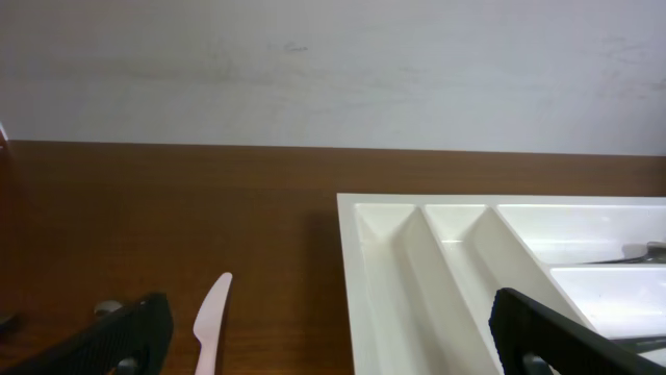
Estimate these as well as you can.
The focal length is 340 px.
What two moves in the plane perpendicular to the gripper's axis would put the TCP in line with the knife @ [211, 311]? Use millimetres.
105 millimetres to the left; 151 millimetres down
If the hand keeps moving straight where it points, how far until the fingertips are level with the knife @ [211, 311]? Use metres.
Around 0.142 metres
